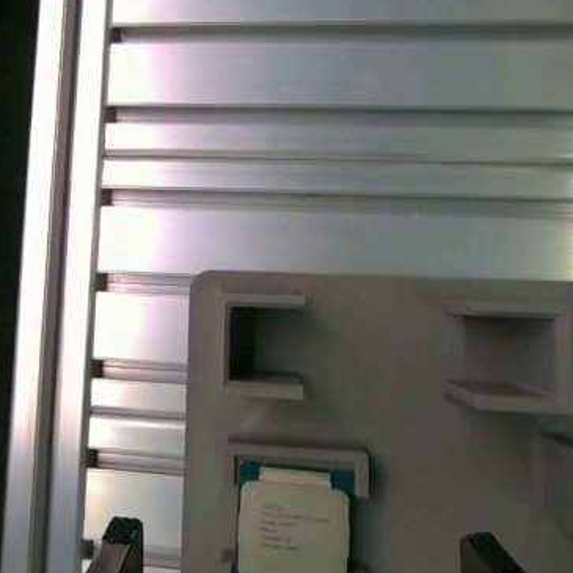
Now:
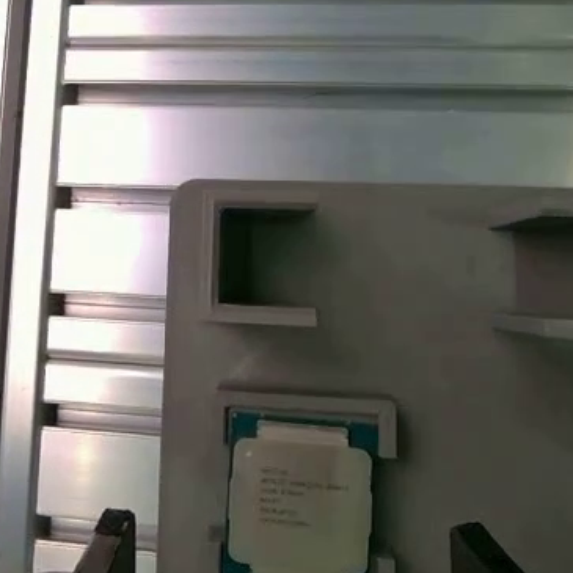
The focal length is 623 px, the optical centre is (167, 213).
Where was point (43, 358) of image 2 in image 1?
[87, 412]
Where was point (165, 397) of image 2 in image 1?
[187, 447]
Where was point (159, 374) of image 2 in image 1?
[182, 426]
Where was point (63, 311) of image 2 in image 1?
[102, 374]
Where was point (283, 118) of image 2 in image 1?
[281, 219]
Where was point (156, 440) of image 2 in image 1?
[180, 479]
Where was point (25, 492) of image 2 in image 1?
[74, 519]
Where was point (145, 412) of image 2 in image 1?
[171, 456]
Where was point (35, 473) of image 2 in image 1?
[82, 505]
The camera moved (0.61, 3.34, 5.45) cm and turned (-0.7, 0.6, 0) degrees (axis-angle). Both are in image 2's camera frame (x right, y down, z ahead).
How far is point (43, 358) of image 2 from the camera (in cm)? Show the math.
In image 1: (87, 412)
Lens distortion: small
With the camera's turn undone = (87, 412) rotated by (0.7, -0.6, 0) degrees = (81, 404)
Disparity in y = 404 - 358 = 46 px
Pixels from centre = 404 - 213 = 191 px
Depth = (focal length * move down - pixels from centre * move ahead) / disparity = (623 * 3.34 - 191 * 5.45) / 46 = (2080.82 - 1040.95) / 46 = 1039.87 / 46 = 22.6 cm
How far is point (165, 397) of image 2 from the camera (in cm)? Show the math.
In image 1: (187, 447)
Lens distortion: small
With the camera's turn undone = (187, 447) rotated by (0.7, -0.6, 0) degrees = (180, 438)
Disparity in y = 438 - 397 = 41 px
Pixels from centre = 438 - 213 = 225 px
Depth = (focal length * move down - pixels from centre * move ahead) / disparity = (623 * 3.34 - 225 * 5.45) / 41 = (2080.82 - 1226.25) / 41 = 854.57 / 41 = 20.8 cm
